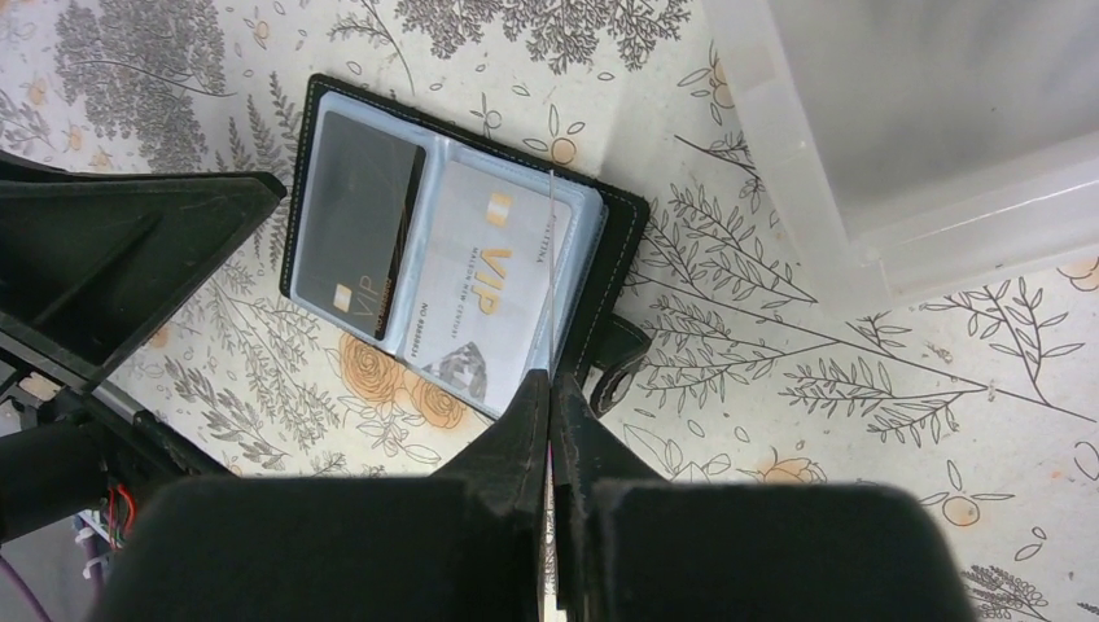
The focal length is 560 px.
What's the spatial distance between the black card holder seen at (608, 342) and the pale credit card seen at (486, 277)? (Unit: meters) Approximately 0.052 m
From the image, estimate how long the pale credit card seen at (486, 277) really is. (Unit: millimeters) Approximately 87 mm
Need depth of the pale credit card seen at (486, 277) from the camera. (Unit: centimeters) Approximately 21.1 cm
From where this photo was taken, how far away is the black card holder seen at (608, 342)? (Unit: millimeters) Approximately 202 mm
